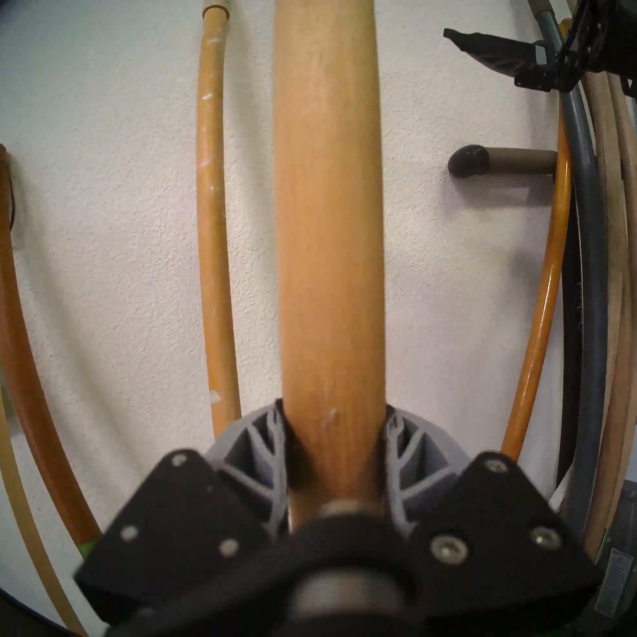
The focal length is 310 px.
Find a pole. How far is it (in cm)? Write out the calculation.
Location: (325, 222)
Endpoints: (278, 259), (384, 256)
Size in the image = √((384 - 278)² + (259 - 256)²) = 106 px
Real size ≈ 3.4 cm
Distance from the camera = focal length · real size / size in the image = 310 · 3.4 / 106 = 9.9 cm
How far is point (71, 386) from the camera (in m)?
0.31
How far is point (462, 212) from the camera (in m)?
0.41
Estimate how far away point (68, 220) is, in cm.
28.3
